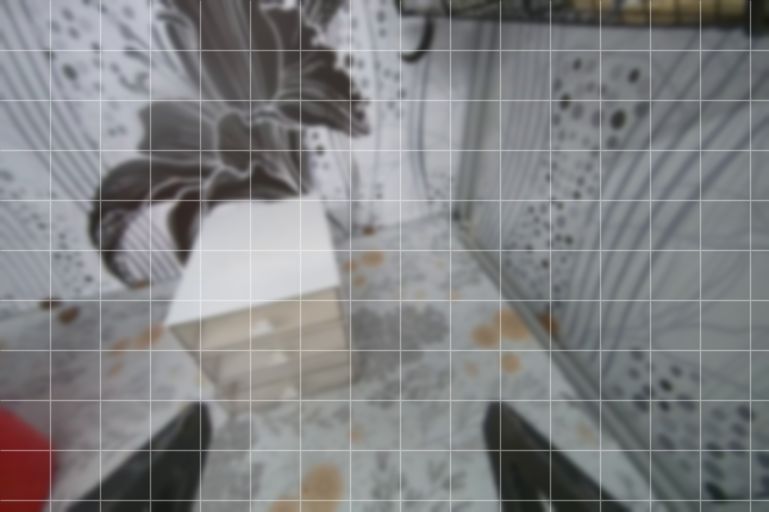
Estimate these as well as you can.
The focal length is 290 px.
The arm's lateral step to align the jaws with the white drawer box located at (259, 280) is 0.086 metres to the left.
